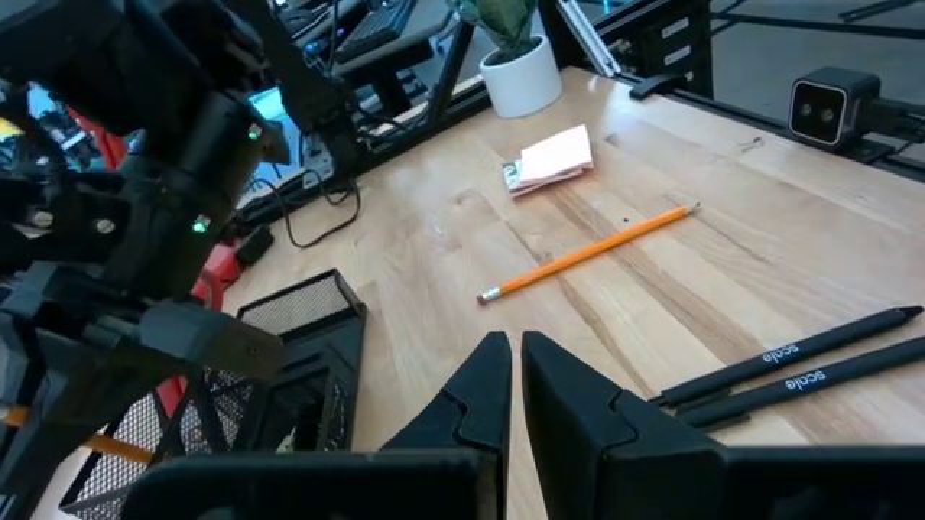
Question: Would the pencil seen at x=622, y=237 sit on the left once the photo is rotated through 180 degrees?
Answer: Yes.

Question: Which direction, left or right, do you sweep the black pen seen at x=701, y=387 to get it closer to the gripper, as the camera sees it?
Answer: Left.

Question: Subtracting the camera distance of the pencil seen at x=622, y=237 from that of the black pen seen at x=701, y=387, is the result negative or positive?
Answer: Negative.

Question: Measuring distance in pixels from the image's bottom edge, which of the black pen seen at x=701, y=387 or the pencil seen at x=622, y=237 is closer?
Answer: The black pen.

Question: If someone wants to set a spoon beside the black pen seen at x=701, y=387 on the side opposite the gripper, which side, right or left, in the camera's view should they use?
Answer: Right.

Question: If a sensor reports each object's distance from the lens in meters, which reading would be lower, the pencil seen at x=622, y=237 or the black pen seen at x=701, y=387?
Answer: The black pen.

